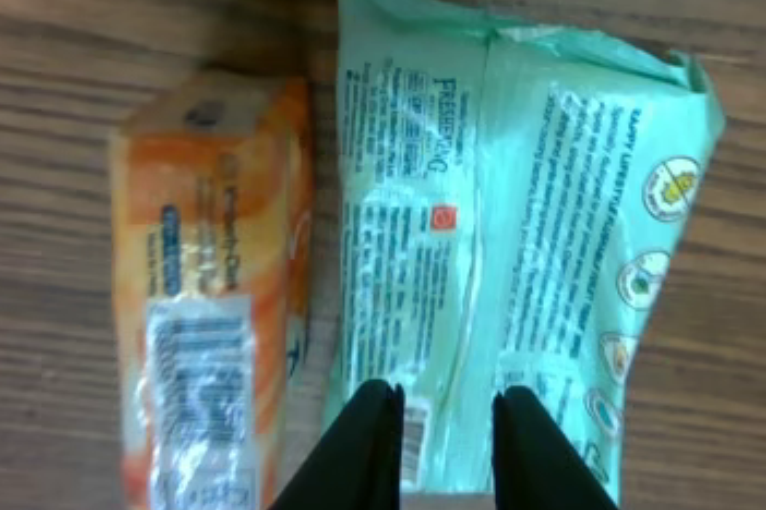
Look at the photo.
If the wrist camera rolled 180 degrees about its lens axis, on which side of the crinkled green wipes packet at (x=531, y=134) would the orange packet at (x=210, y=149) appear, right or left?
right
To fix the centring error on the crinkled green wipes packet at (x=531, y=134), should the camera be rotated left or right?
right
